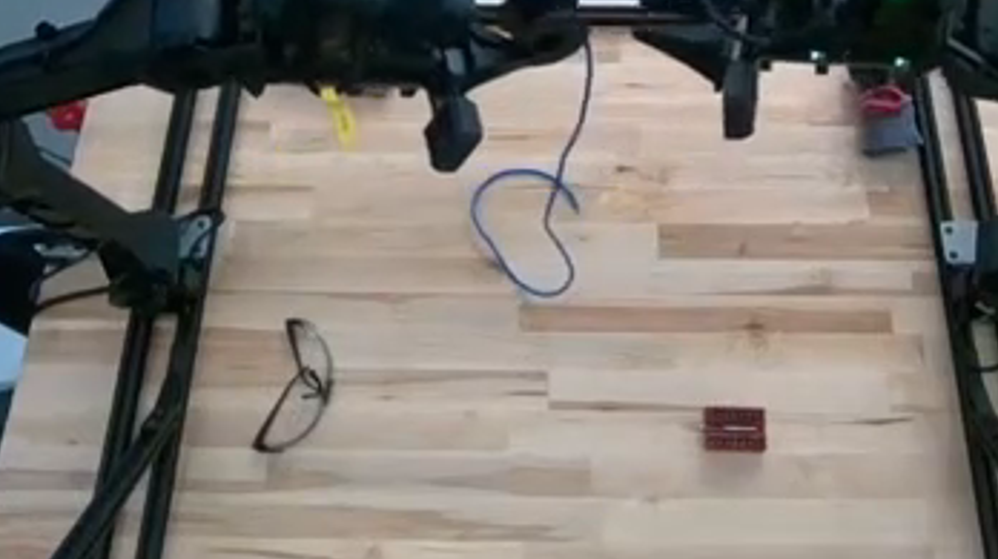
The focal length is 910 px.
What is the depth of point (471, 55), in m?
0.669
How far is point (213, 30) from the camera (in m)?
0.577
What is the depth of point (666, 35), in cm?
67.8
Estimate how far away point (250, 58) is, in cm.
57.9
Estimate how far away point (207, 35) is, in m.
0.573
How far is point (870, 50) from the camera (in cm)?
64.3
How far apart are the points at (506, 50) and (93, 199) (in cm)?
41.7
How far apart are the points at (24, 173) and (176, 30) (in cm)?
26.6
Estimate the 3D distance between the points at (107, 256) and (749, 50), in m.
0.640
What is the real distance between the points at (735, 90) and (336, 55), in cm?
27.2
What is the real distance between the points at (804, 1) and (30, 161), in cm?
61.8
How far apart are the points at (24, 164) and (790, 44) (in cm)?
60.6
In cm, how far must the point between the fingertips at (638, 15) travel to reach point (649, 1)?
1.6
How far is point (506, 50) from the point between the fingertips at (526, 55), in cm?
2.2
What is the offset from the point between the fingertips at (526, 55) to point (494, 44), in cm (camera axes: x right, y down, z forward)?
-2.4, -0.6, -2.4
